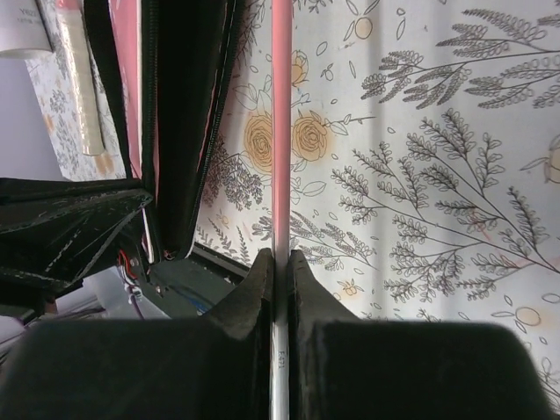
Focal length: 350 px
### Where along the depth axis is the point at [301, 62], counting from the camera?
19.0 cm

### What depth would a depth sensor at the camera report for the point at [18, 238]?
19.7 cm

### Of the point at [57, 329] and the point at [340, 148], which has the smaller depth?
the point at [57, 329]

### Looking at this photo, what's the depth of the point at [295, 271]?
11.2 cm

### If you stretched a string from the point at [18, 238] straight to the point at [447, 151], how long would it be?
23.2 cm

